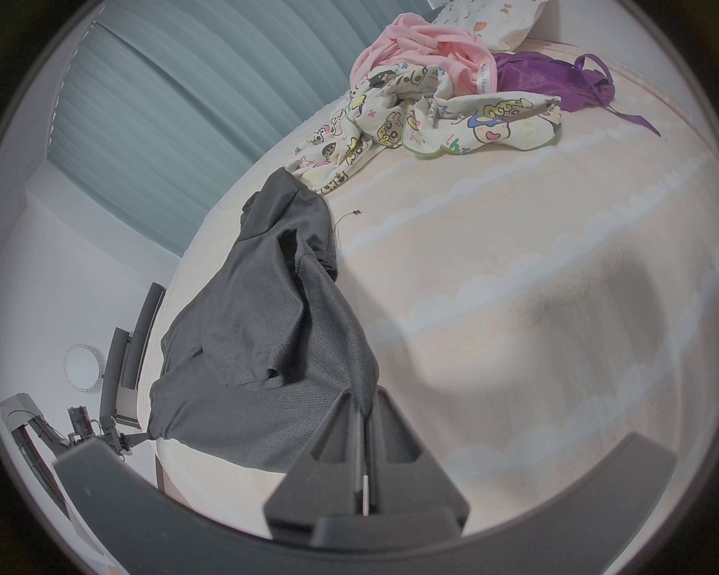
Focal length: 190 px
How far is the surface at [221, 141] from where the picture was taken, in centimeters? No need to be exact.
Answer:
103 cm
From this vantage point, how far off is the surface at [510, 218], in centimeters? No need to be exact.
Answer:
10 cm
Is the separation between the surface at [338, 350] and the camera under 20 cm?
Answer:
yes
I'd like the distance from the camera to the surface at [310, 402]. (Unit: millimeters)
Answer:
101 mm
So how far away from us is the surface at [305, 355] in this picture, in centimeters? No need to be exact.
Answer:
11 cm
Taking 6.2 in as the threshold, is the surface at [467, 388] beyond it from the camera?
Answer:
no
